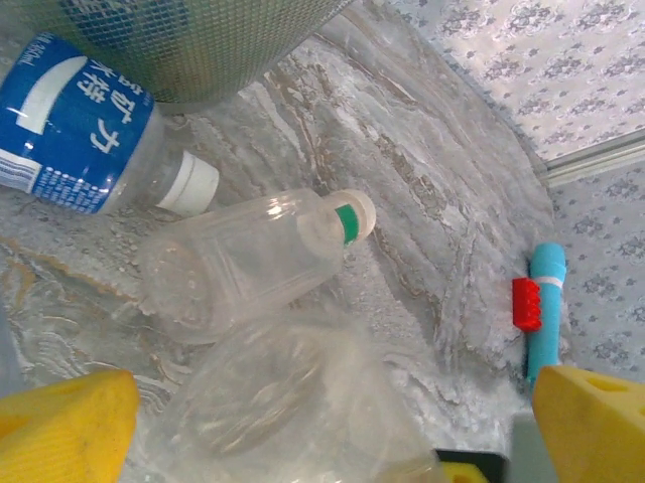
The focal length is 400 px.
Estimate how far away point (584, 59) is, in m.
0.563
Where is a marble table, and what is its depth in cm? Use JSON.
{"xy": [433, 201], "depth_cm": 43.2}
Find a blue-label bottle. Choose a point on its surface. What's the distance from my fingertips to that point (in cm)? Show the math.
Where the fingertips would meet: at (333, 390), depth ≈ 9.3 cm
Blue-label bottle: at (82, 132), depth ≈ 14.7 cm
Forward = object depth - fingertip depth = 14.7 - 9.3 = 5.4 cm
Right of the fingertips ≈ -9.4 cm
Down from the fingertips ≈ -7.6 cm
Distance = √(forward² + right² + down²) = √(5.4² + (-9.4)² + (-7.6)²) = 13.2 cm
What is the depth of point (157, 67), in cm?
19.2
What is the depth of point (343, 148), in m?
0.346
